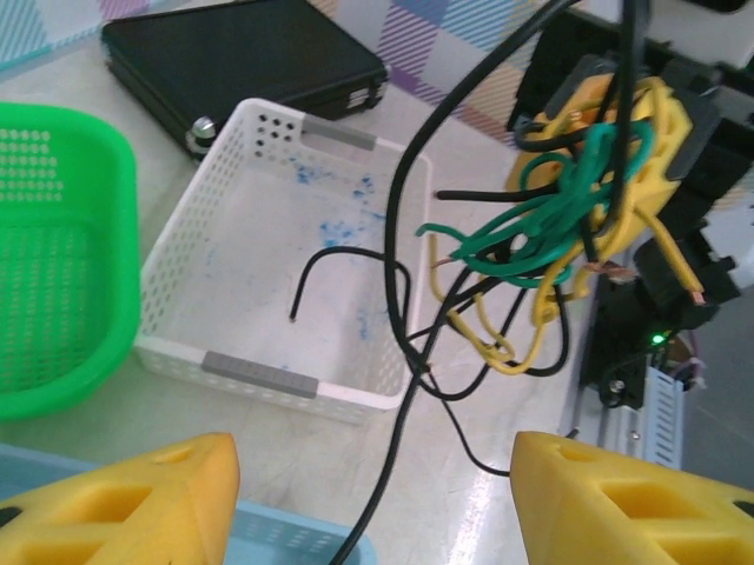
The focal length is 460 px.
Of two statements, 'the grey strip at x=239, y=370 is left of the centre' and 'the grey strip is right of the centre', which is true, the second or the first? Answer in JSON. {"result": "the first"}
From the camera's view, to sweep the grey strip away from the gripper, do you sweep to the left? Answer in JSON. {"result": "yes"}
